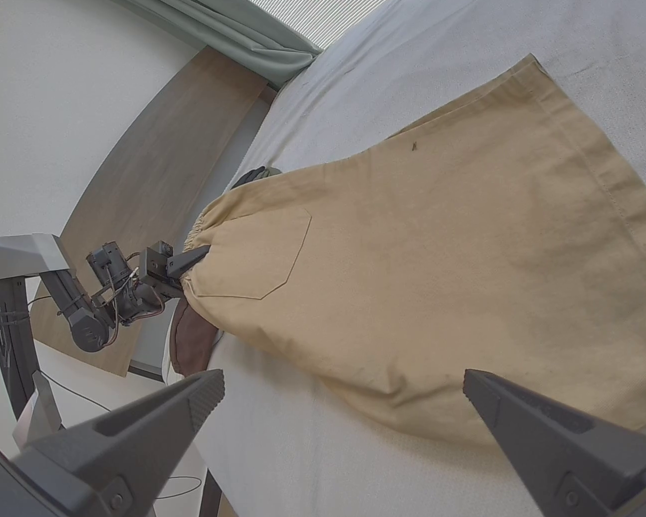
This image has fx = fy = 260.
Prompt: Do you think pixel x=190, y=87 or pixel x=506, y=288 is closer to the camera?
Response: Pixel x=506, y=288

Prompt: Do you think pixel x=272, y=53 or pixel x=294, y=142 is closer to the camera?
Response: Pixel x=294, y=142

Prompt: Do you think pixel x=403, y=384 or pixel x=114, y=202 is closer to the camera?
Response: Pixel x=403, y=384

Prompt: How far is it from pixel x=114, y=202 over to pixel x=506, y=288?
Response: ~1.115 m

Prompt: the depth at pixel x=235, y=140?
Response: ~1.104 m

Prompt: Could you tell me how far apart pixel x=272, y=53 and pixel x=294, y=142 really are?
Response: ~0.822 m

